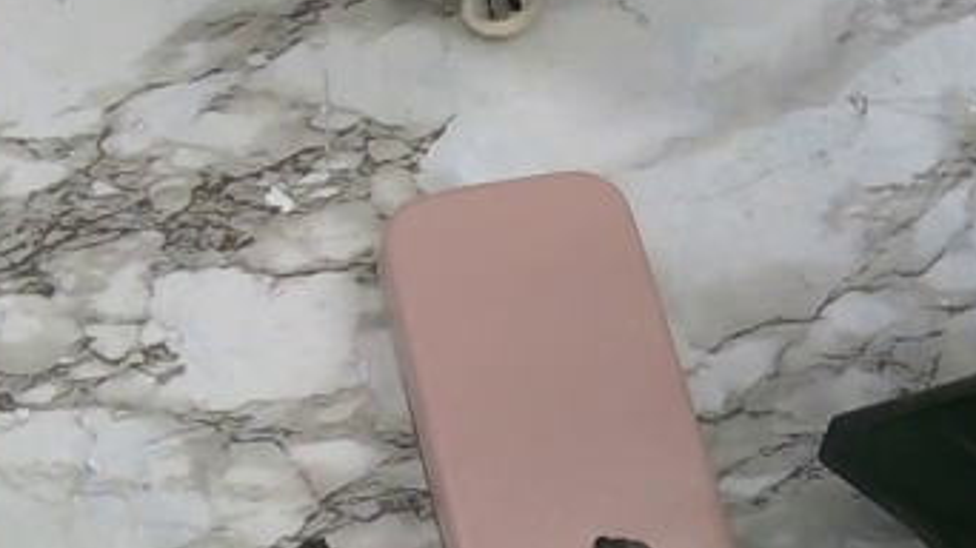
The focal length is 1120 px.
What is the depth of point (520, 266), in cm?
29.1
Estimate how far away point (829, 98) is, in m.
0.356
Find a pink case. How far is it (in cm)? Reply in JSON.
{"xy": [555, 423], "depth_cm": 28.0}
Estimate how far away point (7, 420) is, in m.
0.292
